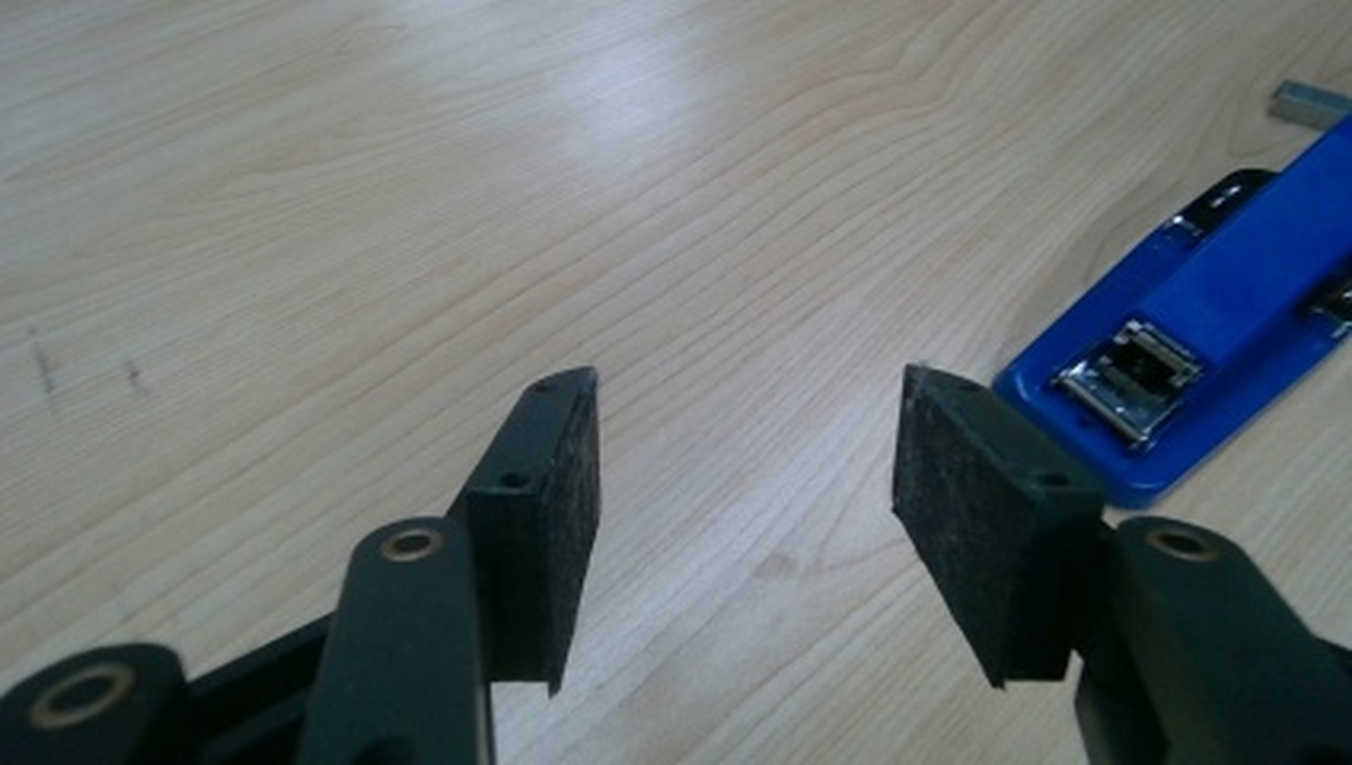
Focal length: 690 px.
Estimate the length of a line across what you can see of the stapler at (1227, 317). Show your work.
True size ≈ 5.7 cm
Opposite edges: (1155, 233), (1285, 386)
Size in the image = √((1285 − 1155)² + (386 − 233)²) = 201 px
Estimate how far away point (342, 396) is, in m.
0.20
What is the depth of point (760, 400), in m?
0.20
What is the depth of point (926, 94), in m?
0.27
